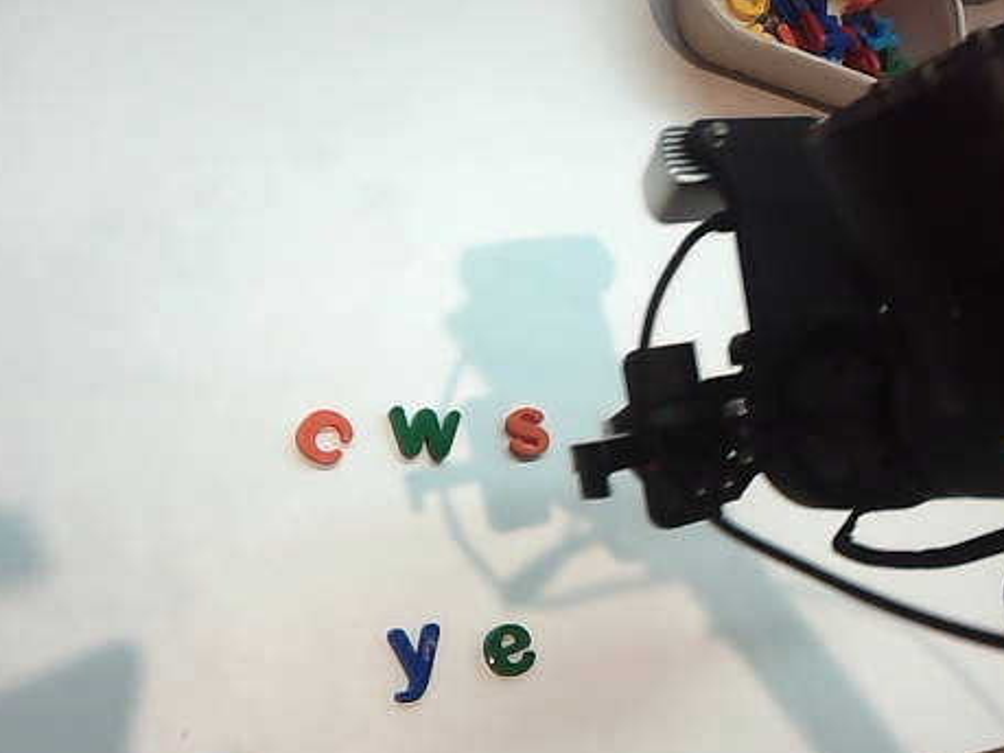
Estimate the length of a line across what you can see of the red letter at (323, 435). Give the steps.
Actual size ~ 2.3 cm
Edges: (311, 457), (337, 412)
Size in the image = sqrt((337 - 311)**2 + (457 - 412)**2) = 52 px
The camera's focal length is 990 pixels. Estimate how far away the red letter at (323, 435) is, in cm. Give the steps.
Depth = focal length * actual size / size in the image = 990 * 2.3 / 52 = 43.8 cm
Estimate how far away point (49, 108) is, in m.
0.422
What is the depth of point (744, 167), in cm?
30.8
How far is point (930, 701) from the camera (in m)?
0.553
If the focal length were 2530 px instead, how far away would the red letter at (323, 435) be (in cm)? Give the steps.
Depth = focal length * actual size / size in the image = 2530 * 2.3 / 52 = 111.9 cm
